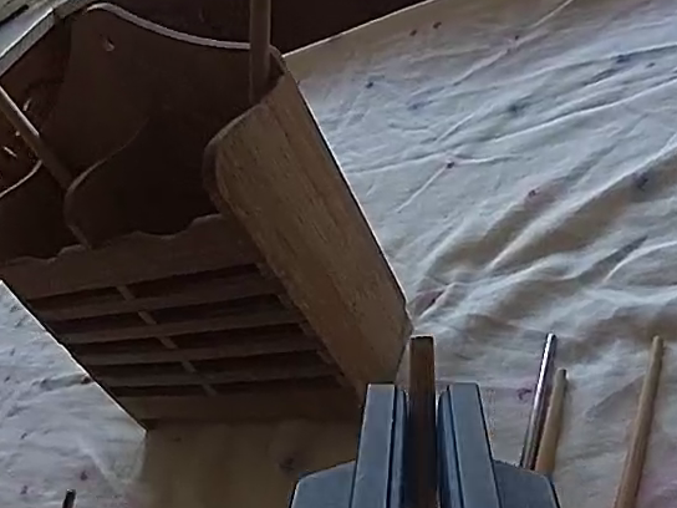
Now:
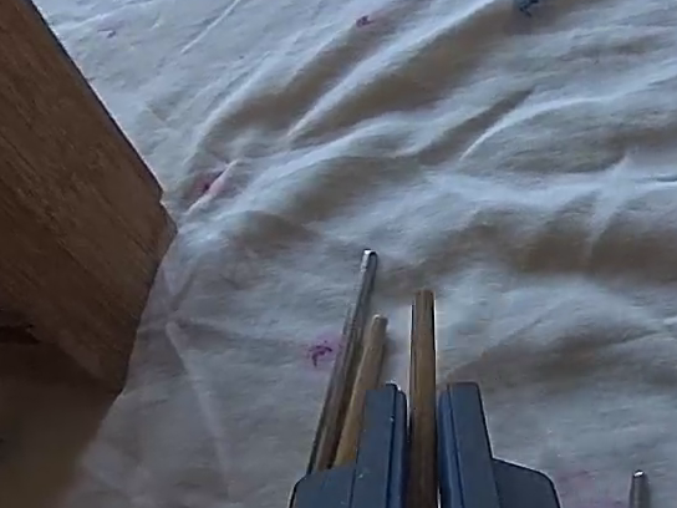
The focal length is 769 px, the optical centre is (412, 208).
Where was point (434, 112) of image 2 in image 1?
[585, 252]
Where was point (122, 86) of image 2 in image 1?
hidden
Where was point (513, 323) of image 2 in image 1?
[640, 369]
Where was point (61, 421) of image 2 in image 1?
[340, 445]
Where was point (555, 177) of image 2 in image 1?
[662, 287]
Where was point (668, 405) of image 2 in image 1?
out of view
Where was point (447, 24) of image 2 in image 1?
[590, 195]
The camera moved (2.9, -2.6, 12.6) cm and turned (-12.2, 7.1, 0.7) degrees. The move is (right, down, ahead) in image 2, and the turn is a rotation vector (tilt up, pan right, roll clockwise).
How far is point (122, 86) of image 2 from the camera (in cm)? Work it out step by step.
Match in image 1: hidden, so can't triangulate
Depth ≈ 28.7 cm
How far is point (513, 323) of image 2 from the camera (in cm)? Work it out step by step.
Match in image 1: (640, 369)
Lens distortion: too large to triangulate
Depth ≈ 16.7 cm
